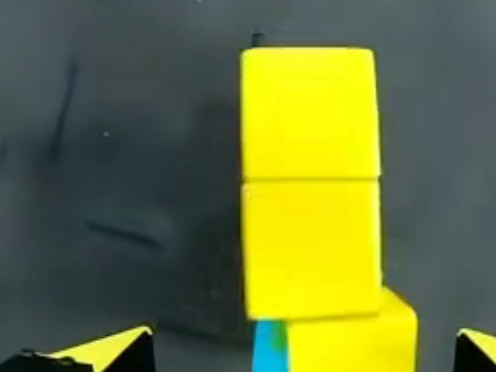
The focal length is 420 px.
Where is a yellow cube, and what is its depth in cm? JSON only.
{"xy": [311, 233], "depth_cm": 9.1}
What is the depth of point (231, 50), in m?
0.179
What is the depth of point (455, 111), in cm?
18.6
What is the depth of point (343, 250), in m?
0.091
